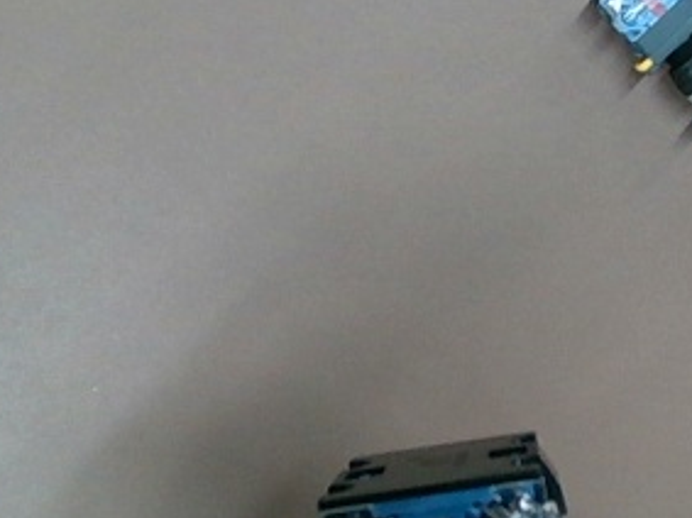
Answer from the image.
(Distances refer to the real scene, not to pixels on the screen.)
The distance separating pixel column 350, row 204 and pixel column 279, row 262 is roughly 4 cm.
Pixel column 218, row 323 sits 47 cm from the camera.
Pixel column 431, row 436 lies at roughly 47 cm from the camera.
